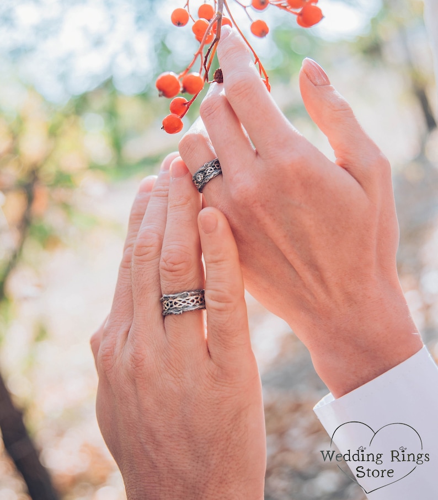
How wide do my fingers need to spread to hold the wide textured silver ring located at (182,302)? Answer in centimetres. ~1.0 centimetres
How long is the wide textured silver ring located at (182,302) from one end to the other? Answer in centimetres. ~2.1 centimetres
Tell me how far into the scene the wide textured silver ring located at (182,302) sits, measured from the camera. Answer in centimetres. ~33.0 centimetres
